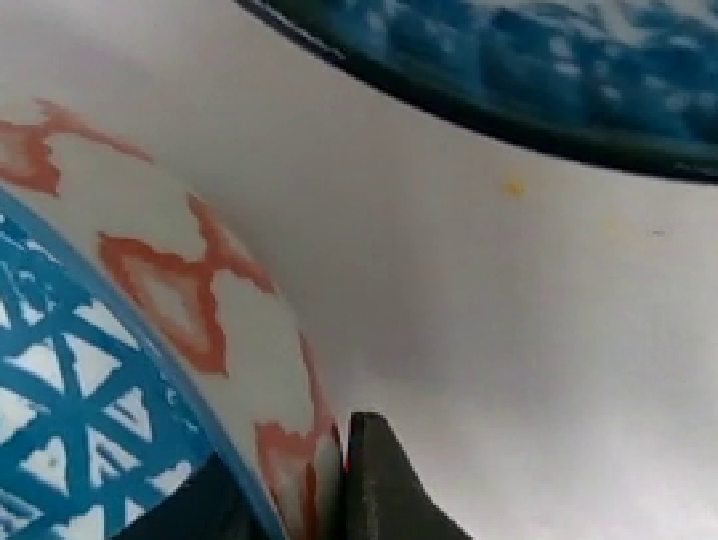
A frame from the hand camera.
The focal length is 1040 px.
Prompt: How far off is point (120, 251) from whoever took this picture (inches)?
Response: 4.1

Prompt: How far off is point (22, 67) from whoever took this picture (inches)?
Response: 6.7

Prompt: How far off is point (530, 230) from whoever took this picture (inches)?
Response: 5.7

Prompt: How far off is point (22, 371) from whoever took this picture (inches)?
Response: 6.7

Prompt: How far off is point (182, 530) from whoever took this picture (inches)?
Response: 3.8

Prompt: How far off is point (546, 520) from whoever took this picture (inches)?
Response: 6.3

